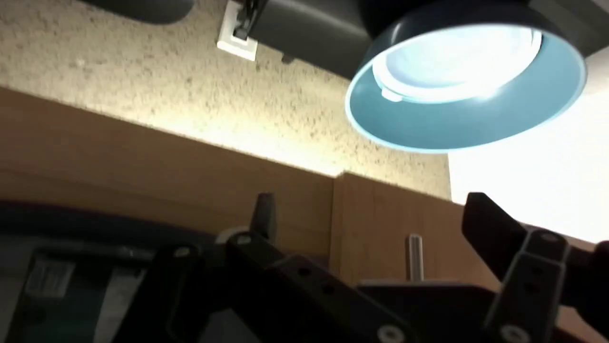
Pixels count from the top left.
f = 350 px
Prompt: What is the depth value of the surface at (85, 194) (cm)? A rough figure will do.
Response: 21

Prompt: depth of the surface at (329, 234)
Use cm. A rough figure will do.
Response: 27

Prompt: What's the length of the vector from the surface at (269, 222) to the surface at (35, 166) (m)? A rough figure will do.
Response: 0.17

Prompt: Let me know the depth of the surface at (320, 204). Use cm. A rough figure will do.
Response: 27

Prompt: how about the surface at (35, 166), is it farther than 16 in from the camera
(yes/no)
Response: no

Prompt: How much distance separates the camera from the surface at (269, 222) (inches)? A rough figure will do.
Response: 5

